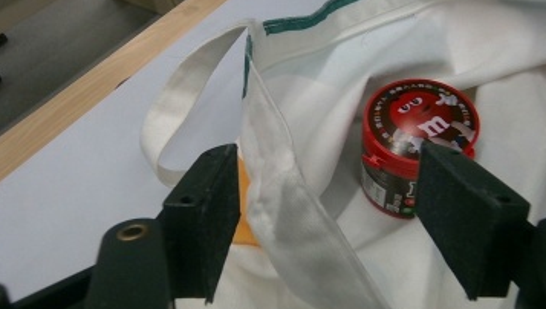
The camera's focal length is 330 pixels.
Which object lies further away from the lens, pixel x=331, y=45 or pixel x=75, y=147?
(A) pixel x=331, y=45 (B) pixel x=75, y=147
(B)
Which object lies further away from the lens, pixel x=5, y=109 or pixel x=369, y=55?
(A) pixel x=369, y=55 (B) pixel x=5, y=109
(B)
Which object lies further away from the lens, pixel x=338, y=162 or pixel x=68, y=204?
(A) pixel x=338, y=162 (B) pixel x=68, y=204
(B)
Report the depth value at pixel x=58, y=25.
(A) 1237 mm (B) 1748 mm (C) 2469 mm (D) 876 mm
(B)
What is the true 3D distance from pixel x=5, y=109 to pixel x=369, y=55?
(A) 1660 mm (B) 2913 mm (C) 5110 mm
(A)
